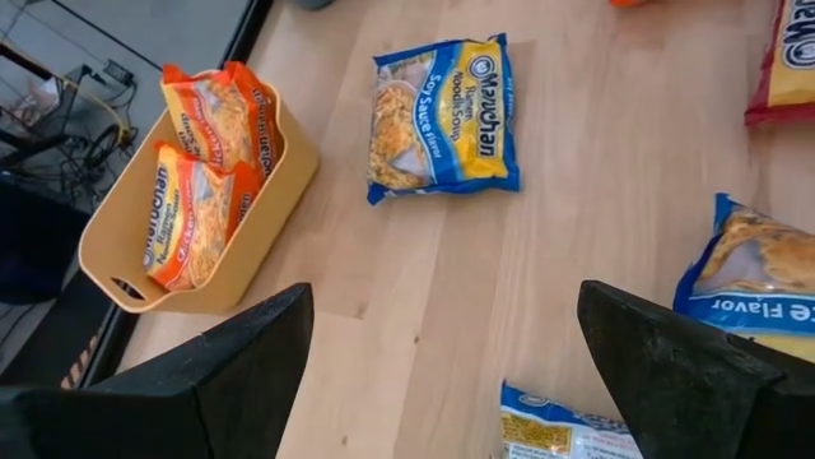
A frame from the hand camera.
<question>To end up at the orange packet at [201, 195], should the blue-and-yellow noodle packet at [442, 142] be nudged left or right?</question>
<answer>left</answer>
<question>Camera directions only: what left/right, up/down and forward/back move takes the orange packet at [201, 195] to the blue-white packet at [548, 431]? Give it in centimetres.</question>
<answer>right: 23.6 cm, down: 12.8 cm, back: 12.9 cm</answer>
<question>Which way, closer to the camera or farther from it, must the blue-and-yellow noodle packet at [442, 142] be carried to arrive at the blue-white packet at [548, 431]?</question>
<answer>closer</answer>
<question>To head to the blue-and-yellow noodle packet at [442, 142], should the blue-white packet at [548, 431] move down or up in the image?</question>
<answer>up</answer>
